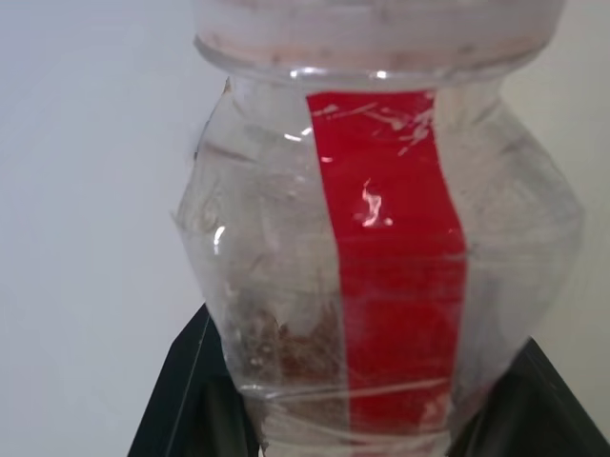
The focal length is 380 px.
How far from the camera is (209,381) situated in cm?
6.2

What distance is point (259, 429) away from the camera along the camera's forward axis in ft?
0.23

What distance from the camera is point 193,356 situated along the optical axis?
2.51 inches

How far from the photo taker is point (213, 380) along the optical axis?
0.206ft

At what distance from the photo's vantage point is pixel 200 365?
0.06 metres
